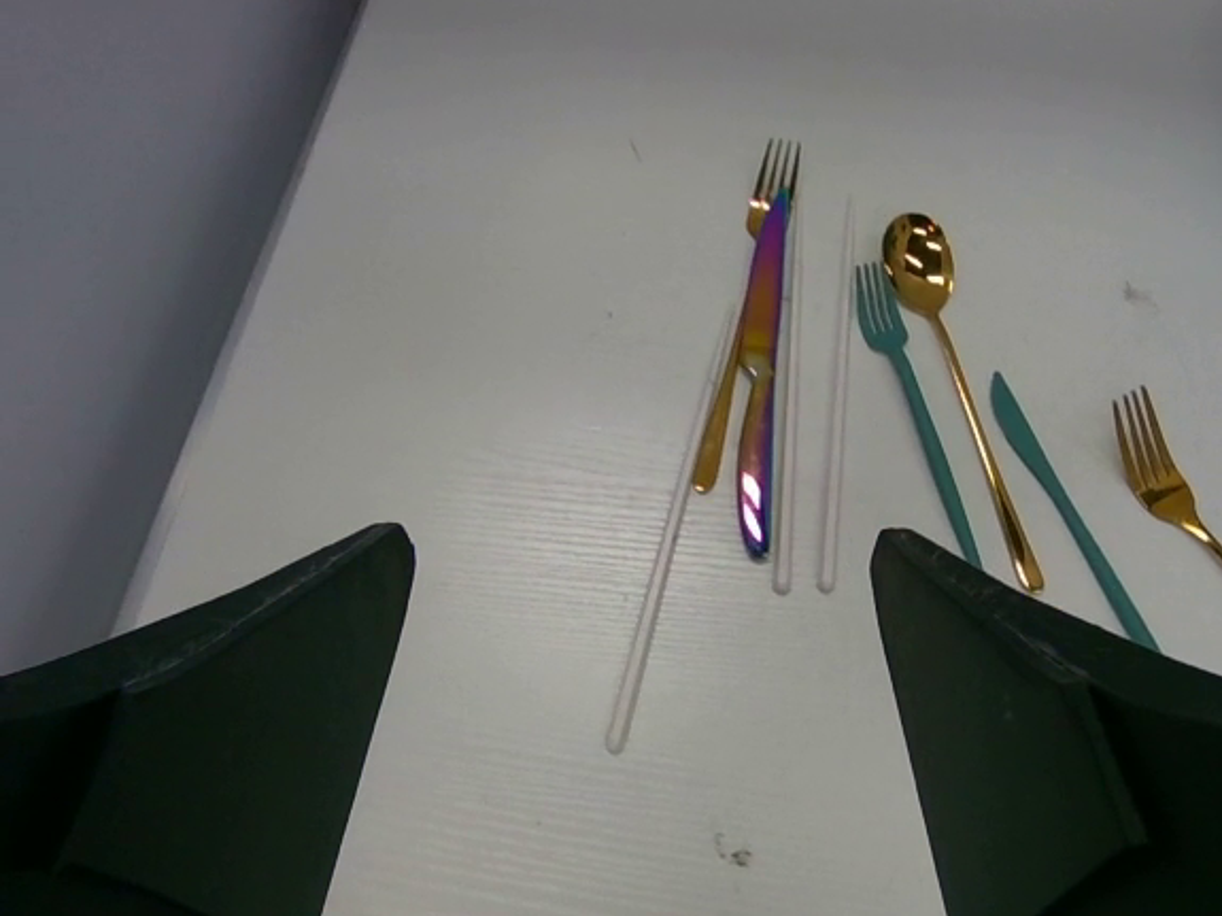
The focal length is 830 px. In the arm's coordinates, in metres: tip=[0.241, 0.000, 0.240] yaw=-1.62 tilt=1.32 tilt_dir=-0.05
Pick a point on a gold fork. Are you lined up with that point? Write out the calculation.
Gold fork: pixel (1155, 477)
Going straight down, the gripper lands at: (659, 717)
Gap right in the picture ≈ 0.239 m
Gap up in the picture ≈ 0.112 m
Picture right, in the arm's axes = (cos(yaw), sin(yaw)) = (cos(-1.62), sin(-1.62)) = (-0.049, -0.999)
Picture up, in the arm's axes = (-sin(yaw), cos(yaw)) = (0.999, -0.049)
Move = gap right * picture right + gap up * picture up = 0.239 * (-0.049, -0.999) + 0.112 * (0.999, -0.049) = (0.100, -0.244) m
Goal = tip + move = (0.241, 0.000) + (0.100, -0.244) = (0.341, -0.244) m
Distance to move = sqrt(0.100^2 + (-0.244)^2) = 0.264 m
Lined up (within 0.02 m)? 0.264 >= 0.02, so no
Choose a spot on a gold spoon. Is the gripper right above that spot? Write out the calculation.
Gold spoon: pixel (919, 256)
Going straight down, the gripper lands at: (659, 717)
Gap right in the picture ≈ 0.133 m
Gap up in the picture ≈ 0.228 m
Picture right, in the arm's axes = (cos(yaw), sin(yaw)) = (cos(-1.62), sin(-1.62)) = (-0.049, -0.999)
Picture up, in the arm's axes = (-sin(yaw), cos(yaw)) = (0.999, -0.049)
Move = gap right * picture right + gap up * picture up = 0.133 * (-0.049, -0.999) + 0.228 * (0.999, -0.049) = (0.221, -0.144) m
Goal = tip + move = (0.241, 0.000) + (0.221, -0.144) = (0.462, -0.144) m
Distance to move = sqrt(0.221^2 + (-0.144)^2) = 0.264 m
Lined up (within 0.02 m)? 0.264 >= 0.02, so no
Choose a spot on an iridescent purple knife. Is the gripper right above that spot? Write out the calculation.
Iridescent purple knife: pixel (768, 264)
Going straight down, the gripper lands at: (659, 717)
Gap right in the picture ≈ 0.056 m
Gap up in the picture ≈ 0.232 m
Picture right, in the arm's axes = (cos(yaw), sin(yaw)) = (cos(-1.62), sin(-1.62)) = (-0.049, -0.999)
Picture up, in the arm's axes = (-sin(yaw), cos(yaw)) = (0.999, -0.049)
Move = gap right * picture right + gap up * picture up = 0.056 * (-0.049, -0.999) + 0.232 * (0.999, -0.049) = (0.229, -0.067) m
Goal = tip + move = (0.241, 0.000) + (0.229, -0.067) = (0.470, -0.067) m
Distance to move = sqrt(0.229^2 + (-0.067)^2) = 0.239 m
Lined up (within 0.02 m)? 0.239 >= 0.02, so no
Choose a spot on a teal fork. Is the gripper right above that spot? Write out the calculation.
Teal fork: pixel (880, 319)
Going straight down, the gripper lands at: (659, 717)
Gap right in the picture ≈ 0.114 m
Gap up in the picture ≈ 0.201 m
Picture right, in the arm's axes = (cos(yaw), sin(yaw)) = (cos(-1.62), sin(-1.62)) = (-0.049, -0.999)
Picture up, in the arm's axes = (-sin(yaw), cos(yaw)) = (0.999, -0.049)
Move = gap right * picture right + gap up * picture up = 0.114 * (-0.049, -0.999) + 0.201 * (0.999, -0.049) = (0.195, -0.124) m
Goal = tip + move = (0.241, 0.000) + (0.195, -0.124) = (0.436, -0.124) m
Distance to move = sqrt(0.195^2 + (-0.124)^2) = 0.231 m
Lined up (within 0.02 m)? 0.231 >= 0.02, so no
